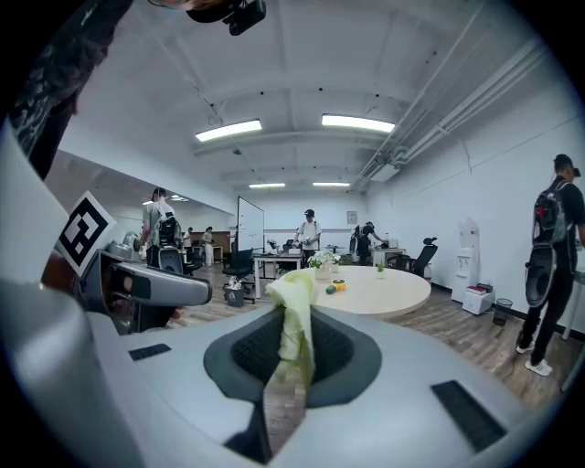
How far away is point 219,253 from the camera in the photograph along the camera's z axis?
5.293 meters

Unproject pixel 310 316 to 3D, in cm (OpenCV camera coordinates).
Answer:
(1.1, 5.8, 9.3)

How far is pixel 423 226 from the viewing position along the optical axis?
2.570m

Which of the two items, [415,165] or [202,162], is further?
[202,162]

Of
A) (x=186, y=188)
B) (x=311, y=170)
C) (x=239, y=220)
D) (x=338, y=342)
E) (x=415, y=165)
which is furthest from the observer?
(x=311, y=170)

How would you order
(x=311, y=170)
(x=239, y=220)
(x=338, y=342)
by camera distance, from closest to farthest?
1. (x=338, y=342)
2. (x=239, y=220)
3. (x=311, y=170)

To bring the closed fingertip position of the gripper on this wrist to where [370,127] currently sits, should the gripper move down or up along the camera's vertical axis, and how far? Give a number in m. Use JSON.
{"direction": "up", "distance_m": 1.942}

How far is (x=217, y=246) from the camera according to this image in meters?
5.251

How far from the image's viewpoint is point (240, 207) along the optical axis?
90.26 inches

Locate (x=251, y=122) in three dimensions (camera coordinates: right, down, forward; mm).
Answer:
(-714, -1901, 1837)

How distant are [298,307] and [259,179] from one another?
5828 mm

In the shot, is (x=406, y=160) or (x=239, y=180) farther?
(x=239, y=180)

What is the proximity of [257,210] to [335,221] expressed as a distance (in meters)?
3.750

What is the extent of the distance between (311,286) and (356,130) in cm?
400.3

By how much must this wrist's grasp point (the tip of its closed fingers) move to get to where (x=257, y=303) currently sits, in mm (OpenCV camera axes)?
(-636, 1083, 2069)

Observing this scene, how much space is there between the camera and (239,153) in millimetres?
2733

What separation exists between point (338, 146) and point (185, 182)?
14.619 feet

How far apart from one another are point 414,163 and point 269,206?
5.300 m

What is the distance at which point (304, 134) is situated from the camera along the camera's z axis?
2.953 m

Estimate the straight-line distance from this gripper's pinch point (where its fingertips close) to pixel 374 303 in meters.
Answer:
0.581

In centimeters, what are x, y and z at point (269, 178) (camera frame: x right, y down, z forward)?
(-103.7, -233.8, 523.3)

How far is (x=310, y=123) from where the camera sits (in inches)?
106.66

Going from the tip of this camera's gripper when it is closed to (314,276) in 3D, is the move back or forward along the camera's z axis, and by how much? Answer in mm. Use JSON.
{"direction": "forward", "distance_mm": 948}

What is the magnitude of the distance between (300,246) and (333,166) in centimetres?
318.2

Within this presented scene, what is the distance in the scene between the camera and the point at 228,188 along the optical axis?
5.479 m

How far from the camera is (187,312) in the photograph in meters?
1.663

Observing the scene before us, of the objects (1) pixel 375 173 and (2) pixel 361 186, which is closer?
(1) pixel 375 173
